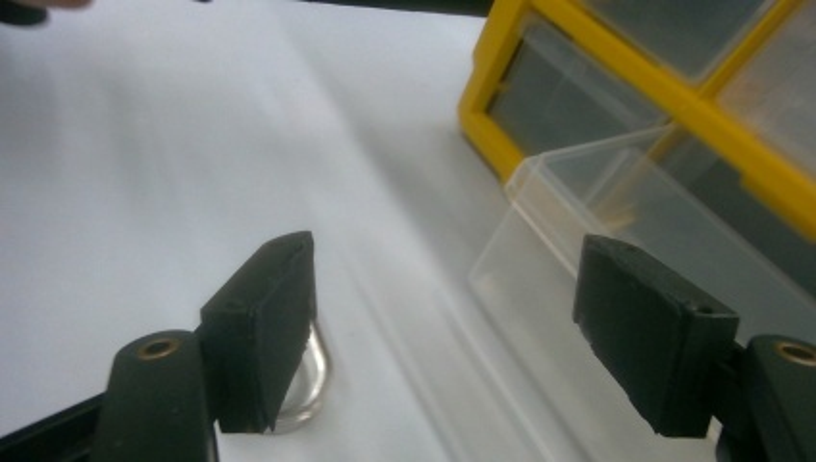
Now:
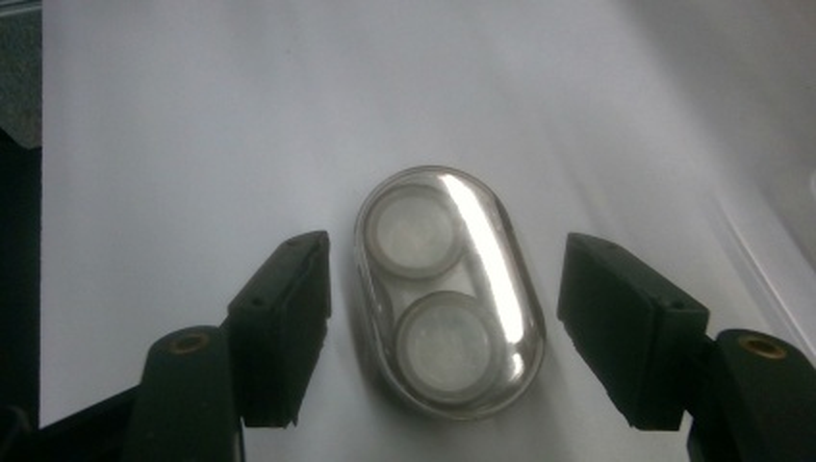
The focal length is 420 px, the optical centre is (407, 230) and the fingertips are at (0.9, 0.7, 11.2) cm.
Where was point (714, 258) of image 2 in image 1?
[444, 333]
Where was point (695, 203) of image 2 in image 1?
[431, 299]
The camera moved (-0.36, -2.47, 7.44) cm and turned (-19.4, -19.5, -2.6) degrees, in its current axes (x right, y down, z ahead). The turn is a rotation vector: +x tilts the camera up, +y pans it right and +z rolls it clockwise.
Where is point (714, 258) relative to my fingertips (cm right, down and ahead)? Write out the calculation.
In image 1: (444, 333)
Lens distortion: small
With the camera's turn undone = (444, 333) rotated by (19.4, 19.5, 2.6) degrees = (595, 195)
Parallax in x = 595 - 714 = -119 px
Pixels from centre = 595 - 407 = 188 px
Depth = (focal length · move right - pixels from centre · move ahead) / parallax = (420 · (-0.36) - 188 · 7.44) / (-119) = (-151.2 - 1398.72) / (-119) = -1549.92 / (-119) = 13.0 cm
Right of the camera = (x - centre x) · depth / focal length = (714 - 407) · 13.0 / 420 = 9.5 cm
Down from the camera = (y - centre y) · depth / focal length = (258 - 230) · 13.0 / 420 = 0.9 cm
Offset = (right, down, depth) - fingertips = (9.5, 0.9, 13.0) - (0.9, 0.7, 11.2) = (8.6, 0.2, 1.8) cm
Between the fingers? no
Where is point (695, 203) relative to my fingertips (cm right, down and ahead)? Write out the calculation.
In image 1: (431, 299)
Lens distortion: small
With the camera's turn undone = (431, 299) rotated by (19.4, 19.5, 2.6) degrees = (585, 158)
Parallax in x = 585 - 695 = -110 px
Pixels from centre = 585 - 407 = 178 px
Depth = (focal length · move right - pixels from centre · move ahead) / parallax = (420 · (-0.36) - 178 · 7.44) / (-110) = (-151.2 - 1324.32) / (-110) = -1475.52 / (-110) = 13.4 cm
Right of the camera = (x - centre x) · depth / focal length = (695 - 407) · 13.4 / 420 = 9.2 cm
Down from the camera = (y - centre y) · depth / focal length = (203 - 230) · 13.4 / 420 = -0.9 cm
Offset = (right, down, depth) - fingertips = (9.2, -0.9, 13.4) - (0.9, 0.7, 11.2) = (8.3, -1.6, 2.2) cm
Between the fingers? no
